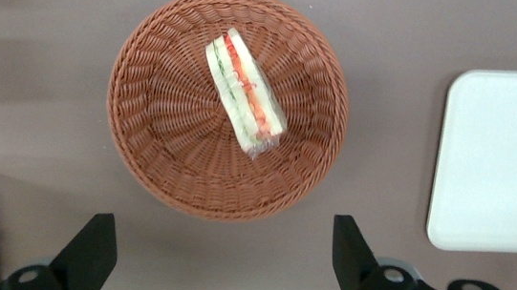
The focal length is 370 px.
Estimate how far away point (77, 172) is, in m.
0.530
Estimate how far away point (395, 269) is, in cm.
10.4
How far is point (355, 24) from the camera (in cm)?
47.9
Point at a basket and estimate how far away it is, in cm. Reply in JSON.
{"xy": [157, 117], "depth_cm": 49.9}
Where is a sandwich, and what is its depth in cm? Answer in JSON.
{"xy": [246, 93], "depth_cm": 40.0}
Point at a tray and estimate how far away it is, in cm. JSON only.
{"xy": [501, 158], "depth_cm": 51.7}
